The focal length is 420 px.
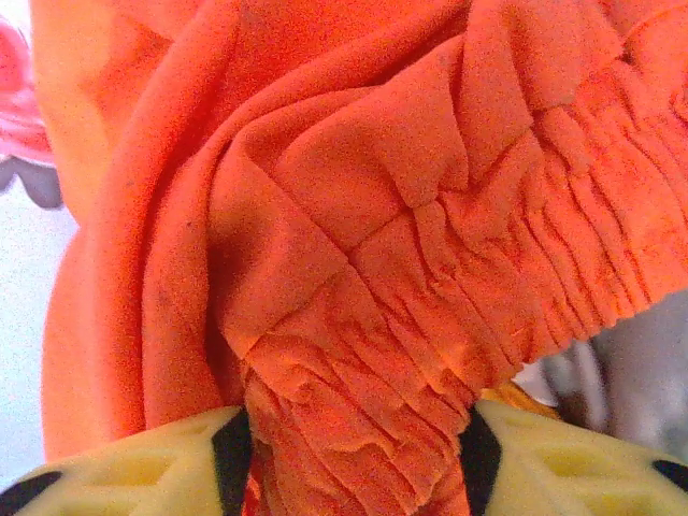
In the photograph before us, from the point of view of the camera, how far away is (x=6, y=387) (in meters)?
0.26

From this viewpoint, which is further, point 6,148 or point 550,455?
point 6,148

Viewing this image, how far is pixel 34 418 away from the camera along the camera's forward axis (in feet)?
0.95

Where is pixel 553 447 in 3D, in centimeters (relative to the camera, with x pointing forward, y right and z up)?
(7.1, 3.5, -3.2)

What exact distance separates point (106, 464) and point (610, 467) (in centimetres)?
8.3

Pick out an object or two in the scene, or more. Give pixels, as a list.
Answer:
- bright orange cloth shorts (376,215)

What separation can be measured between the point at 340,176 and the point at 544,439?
6.4cm

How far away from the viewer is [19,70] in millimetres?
182

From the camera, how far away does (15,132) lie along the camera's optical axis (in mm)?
193

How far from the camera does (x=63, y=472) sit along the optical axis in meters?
0.07

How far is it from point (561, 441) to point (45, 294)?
27.5cm

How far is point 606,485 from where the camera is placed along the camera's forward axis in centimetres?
6.1

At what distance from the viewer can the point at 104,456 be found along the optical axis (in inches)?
2.83

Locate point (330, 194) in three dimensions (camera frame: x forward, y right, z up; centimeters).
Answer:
(9.0, -0.4, 1.4)

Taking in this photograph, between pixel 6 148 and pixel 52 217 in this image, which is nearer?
pixel 6 148

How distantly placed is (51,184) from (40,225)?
25mm

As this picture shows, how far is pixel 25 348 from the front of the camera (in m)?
0.26
